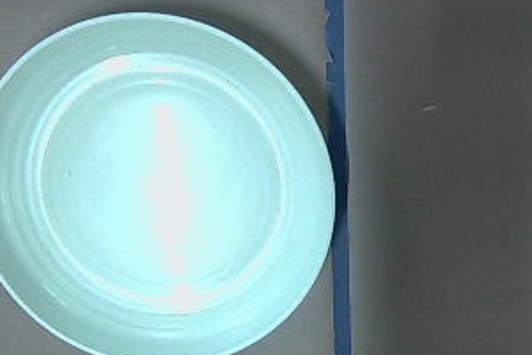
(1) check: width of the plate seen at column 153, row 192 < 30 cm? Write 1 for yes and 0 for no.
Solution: 1
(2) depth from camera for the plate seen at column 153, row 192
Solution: ~0.467 m.
